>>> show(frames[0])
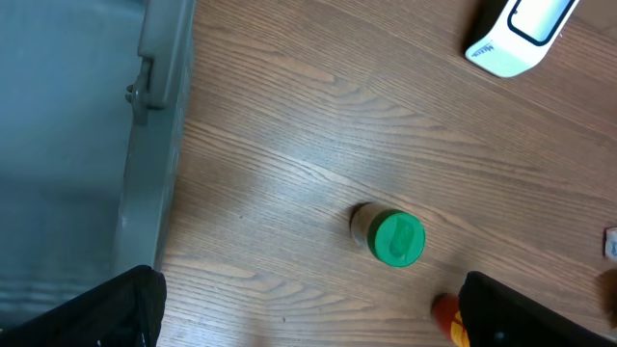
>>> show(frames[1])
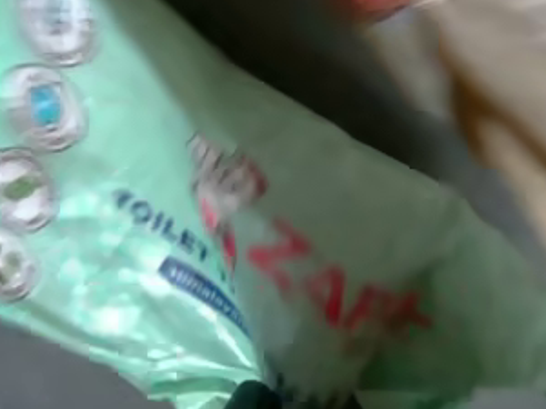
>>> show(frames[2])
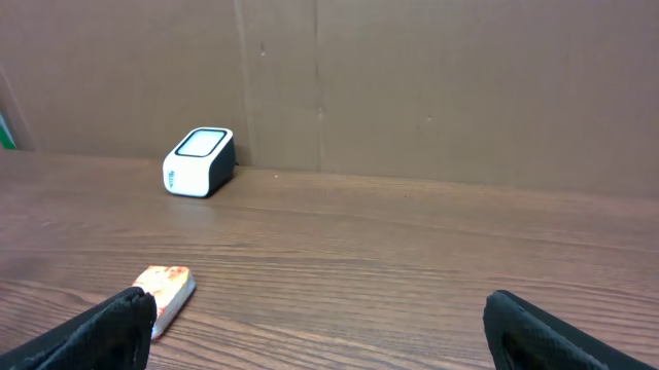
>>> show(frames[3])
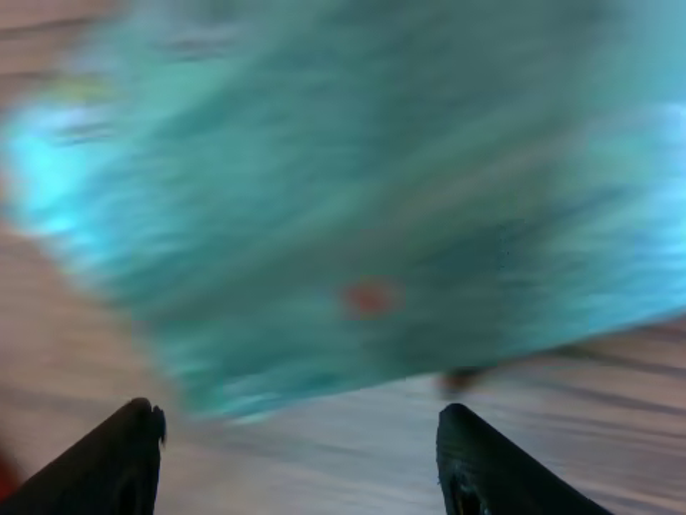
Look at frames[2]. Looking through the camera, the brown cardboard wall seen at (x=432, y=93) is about fifty-five centimetres away.
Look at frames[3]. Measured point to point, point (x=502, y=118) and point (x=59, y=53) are eight centimetres apart.
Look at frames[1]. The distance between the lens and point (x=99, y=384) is sixteen centimetres.
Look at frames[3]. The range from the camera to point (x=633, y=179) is eight centimetres.
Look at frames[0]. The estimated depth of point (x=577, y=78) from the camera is fifty-one centimetres.
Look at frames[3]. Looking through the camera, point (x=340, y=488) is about thirteen centimetres away.
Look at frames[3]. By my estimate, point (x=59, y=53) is eight centimetres from the camera.
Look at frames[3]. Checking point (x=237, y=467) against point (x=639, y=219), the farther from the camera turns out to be point (x=237, y=467).
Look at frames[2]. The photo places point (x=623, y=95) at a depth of forty-nine centimetres.
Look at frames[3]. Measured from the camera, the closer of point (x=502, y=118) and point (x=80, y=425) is point (x=502, y=118).
